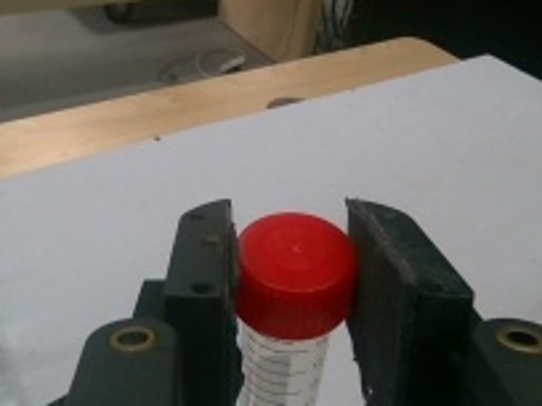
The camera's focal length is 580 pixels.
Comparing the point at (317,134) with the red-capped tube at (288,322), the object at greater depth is the point at (317,134).
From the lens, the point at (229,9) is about 231.3 centimetres away.
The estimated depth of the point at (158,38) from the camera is 218.2 centimetres.
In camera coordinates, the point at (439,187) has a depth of 44.1 centimetres.
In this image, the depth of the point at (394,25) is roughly 149.0 centimetres.
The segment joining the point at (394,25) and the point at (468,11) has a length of 23.8 centimetres.
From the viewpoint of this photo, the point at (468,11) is 128.4 centimetres away.
